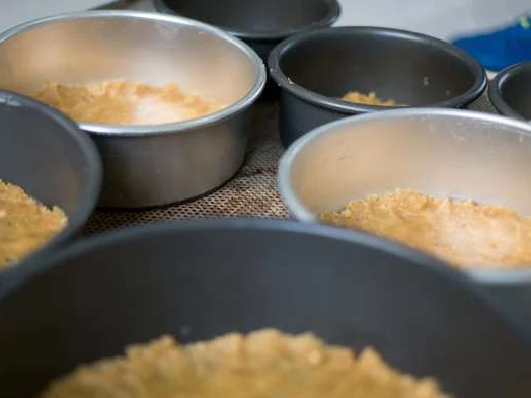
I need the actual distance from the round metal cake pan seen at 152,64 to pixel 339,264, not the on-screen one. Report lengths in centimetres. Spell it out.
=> Twenty-seven centimetres
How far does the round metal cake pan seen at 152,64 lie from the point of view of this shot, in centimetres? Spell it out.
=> Sixty-five centimetres
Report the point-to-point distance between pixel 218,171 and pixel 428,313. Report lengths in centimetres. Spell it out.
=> Eighteen centimetres
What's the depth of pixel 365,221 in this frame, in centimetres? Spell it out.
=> Fifty-four centimetres
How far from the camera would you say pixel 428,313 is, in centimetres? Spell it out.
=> Forty-two centimetres
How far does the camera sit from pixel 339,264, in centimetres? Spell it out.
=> Forty-three centimetres
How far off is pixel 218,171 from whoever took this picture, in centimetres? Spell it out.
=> Fifty-six centimetres
